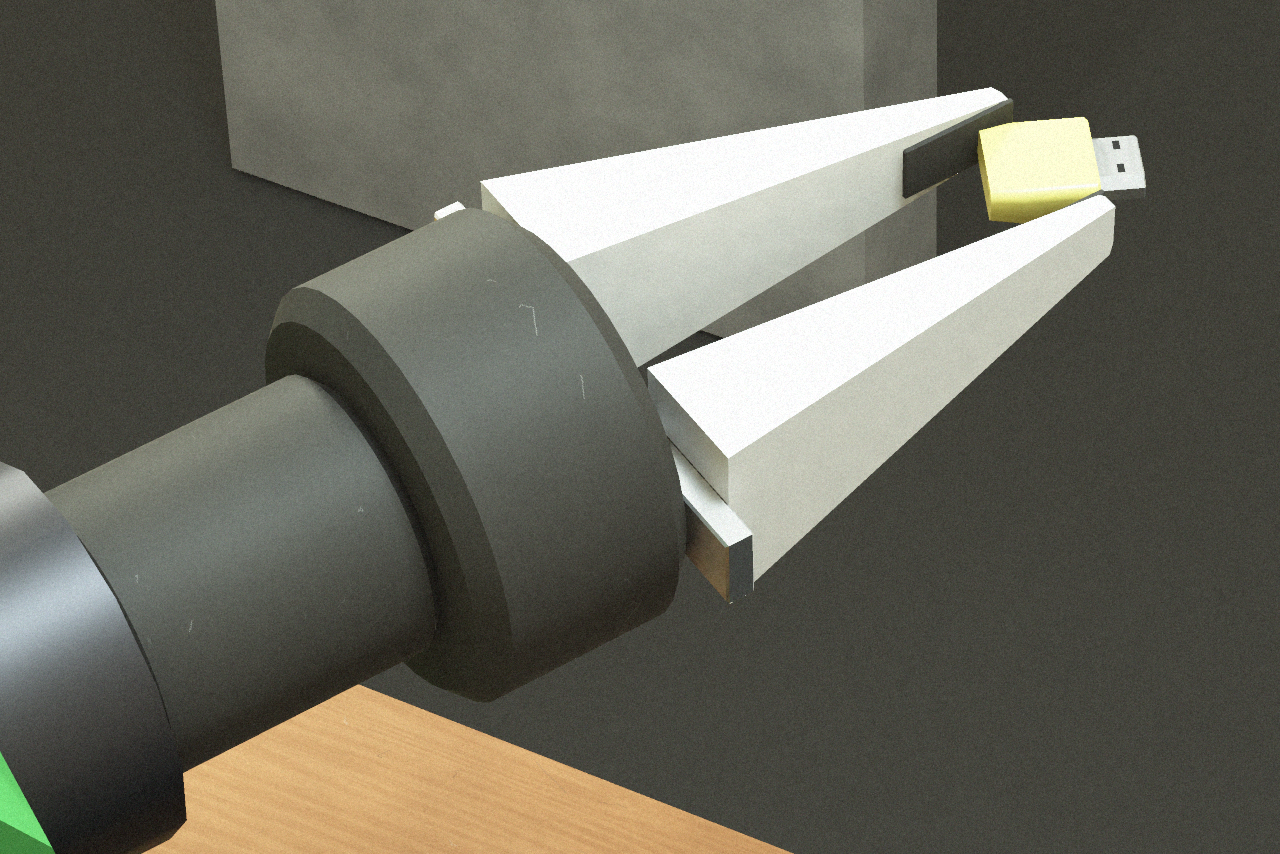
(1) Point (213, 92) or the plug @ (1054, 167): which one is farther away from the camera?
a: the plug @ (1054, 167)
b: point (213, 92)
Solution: b
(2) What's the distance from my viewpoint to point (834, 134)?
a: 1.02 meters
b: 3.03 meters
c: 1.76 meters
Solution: a
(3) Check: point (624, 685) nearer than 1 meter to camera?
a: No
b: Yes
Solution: a
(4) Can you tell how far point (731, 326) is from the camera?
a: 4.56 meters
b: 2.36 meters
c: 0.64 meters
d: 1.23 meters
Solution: b
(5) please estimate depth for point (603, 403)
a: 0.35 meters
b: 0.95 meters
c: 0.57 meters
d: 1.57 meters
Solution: b
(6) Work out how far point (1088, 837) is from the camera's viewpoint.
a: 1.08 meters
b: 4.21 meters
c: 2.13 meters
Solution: c
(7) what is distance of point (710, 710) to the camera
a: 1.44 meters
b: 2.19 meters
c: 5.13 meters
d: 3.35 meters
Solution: b
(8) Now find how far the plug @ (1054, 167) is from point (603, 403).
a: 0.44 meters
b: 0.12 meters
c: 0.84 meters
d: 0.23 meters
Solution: b
